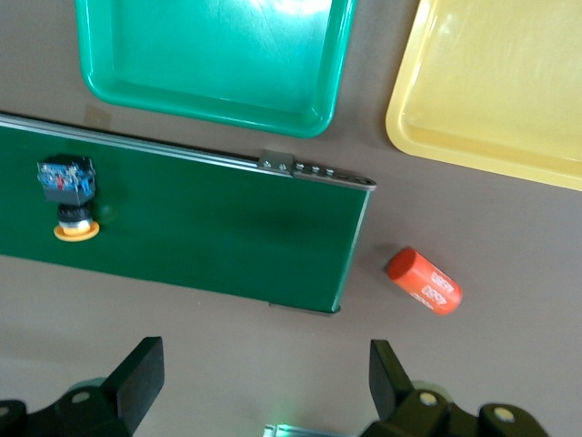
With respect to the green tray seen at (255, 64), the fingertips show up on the right side of the frame.
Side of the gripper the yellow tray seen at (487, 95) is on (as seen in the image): right
